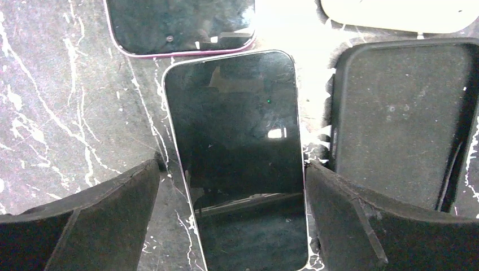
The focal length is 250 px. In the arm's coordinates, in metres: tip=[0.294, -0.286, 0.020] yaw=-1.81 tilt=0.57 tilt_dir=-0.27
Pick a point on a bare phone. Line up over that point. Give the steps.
Bare phone: pixel (238, 158)
Spot straight below the gripper: (231, 166)
Offset right in the picture ≈ 0.004 m
Offset up in the picture ≈ 0.007 m
Picture right, in the arm's axes = (cos(yaw), sin(yaw)) = (cos(-1.81), sin(-1.81)) = (-0.237, -0.972)
Picture up, in the arm's axes = (-sin(yaw), cos(yaw)) = (0.972, -0.237)
Move = offset right × picture right + offset up × picture up = 0.004 × (-0.237, -0.972) + 0.007 × (0.972, -0.237) = (0.006, -0.006) m
Target = tip + move = (0.294, -0.286) + (0.006, -0.006) = (0.300, -0.292) m
Length of the move = √(0.006² + (-0.006)²) = 0.008 m
Lined up before the move (within 0.02 m)? 0.008 < 0.02, so yes
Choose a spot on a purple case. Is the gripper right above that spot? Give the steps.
Purple case: pixel (181, 25)
Spot straight below the gripper: (231, 166)
Offset right in the picture ≈ -0.024 m
Offset up in the picture ≈ 0.078 m
Picture right, in the arm's axes = (cos(yaw), sin(yaw)) = (cos(-1.81), sin(-1.81)) = (-0.237, -0.972)
Picture up, in the arm's axes = (-sin(yaw), cos(yaw)) = (0.972, -0.237)
Move = offset right × picture right + offset up × picture up = -0.024 × (-0.237, -0.972) + 0.078 × (0.972, -0.237) = (0.082, 0.005) m
Target = tip + move = (0.294, -0.286) + (0.082, 0.005) = (0.376, -0.281) m
Length of the move = √(0.082² + 0.005²) = 0.082 m
Lined up (within 0.02 m)? 0.082 ≥ 0.02, so no
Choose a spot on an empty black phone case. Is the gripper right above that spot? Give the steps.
Empty black phone case: pixel (401, 119)
Spot straight below the gripper: (231, 166)
Offset right in the picture ≈ 0.100 m
Offset up in the picture ≈ 0.030 m
Picture right, in the arm's axes = (cos(yaw), sin(yaw)) = (cos(-1.81), sin(-1.81)) = (-0.237, -0.972)
Picture up, in the arm's axes = (-sin(yaw), cos(yaw)) = (0.972, -0.237)
Move = offset right × picture right + offset up × picture up = 0.100 × (-0.237, -0.972) + 0.030 × (0.972, -0.237) = (0.005, -0.104) m
Target = tip + move = (0.294, -0.286) + (0.005, -0.104) = (0.299, -0.390) m
Length of the move = √(0.005² + (-0.104)²) = 0.104 m
Lined up (within 0.02 m)? 0.104 ≥ 0.02, so no
